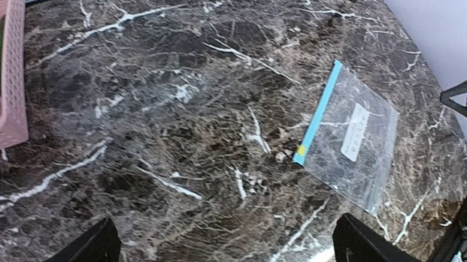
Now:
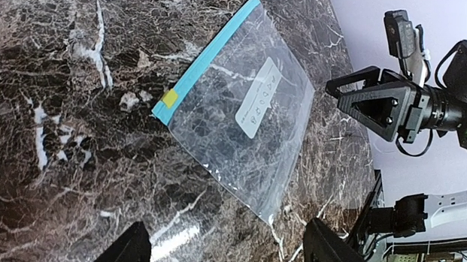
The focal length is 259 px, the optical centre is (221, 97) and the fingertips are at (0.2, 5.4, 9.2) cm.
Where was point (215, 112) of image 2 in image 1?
[328, 151]
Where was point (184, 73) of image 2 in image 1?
[306, 133]
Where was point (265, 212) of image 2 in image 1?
[371, 207]
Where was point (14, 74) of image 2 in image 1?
[220, 157]
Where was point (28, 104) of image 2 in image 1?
[231, 170]
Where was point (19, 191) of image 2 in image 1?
[233, 211]
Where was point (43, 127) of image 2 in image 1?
[241, 179]
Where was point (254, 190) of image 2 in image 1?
[361, 194]
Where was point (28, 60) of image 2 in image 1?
[225, 148]
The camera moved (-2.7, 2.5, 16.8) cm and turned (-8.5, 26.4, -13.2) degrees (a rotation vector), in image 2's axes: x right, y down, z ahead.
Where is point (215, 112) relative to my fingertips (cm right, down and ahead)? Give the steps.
In image 1: (328, 151)
Lens distortion: too large to triangulate
Depth by eye ≈ 23.9 cm
Right of the camera = (x − centre x) × depth / focal length = (215 − 221) × 23.9 / 259 = -0.6 cm
Down from the camera = (y − centre y) × depth / focal length = (112 − 97) × 23.9 / 259 = 1.4 cm
Offset = (right, down, depth) − fingertips = (-0.6, 1.4, 23.9) − (0.2, 5.4, 9.2) = (-0.8, -4.0, 14.7) cm
If I closed now, would that point be between the fingertips? no
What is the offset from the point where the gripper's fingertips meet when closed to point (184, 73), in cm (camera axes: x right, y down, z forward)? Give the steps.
In image 1: (306, 133)
Lens distortion: too large to triangulate
Depth by eye ≈ 22.1 cm
Right of the camera = (x − centre x) × depth / focal length = (184 − 221) × 22.1 / 259 = -3.2 cm
Down from the camera = (y − centre y) × depth / focal length = (73 − 97) × 22.1 / 259 = -2.0 cm
Offset = (right, down, depth) − fingertips = (-3.2, -2.0, 22.1) − (0.2, 5.4, 9.2) = (-3.4, -7.4, 12.9) cm
If I closed now, would that point be between the fingertips? no
